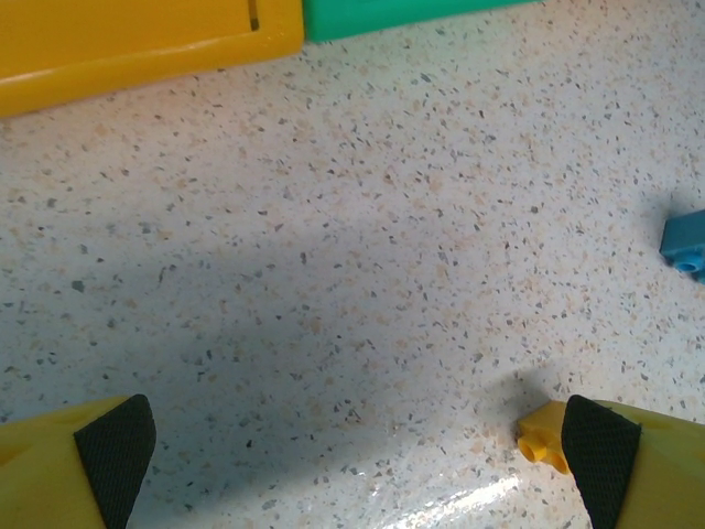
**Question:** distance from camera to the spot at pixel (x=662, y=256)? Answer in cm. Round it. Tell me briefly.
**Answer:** About 20 cm.

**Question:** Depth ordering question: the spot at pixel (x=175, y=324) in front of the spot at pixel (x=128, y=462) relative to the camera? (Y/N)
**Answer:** N.

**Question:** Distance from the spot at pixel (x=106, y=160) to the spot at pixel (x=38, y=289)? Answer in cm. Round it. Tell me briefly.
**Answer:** About 5 cm.

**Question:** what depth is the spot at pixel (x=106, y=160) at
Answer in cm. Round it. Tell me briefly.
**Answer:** 14 cm or so.

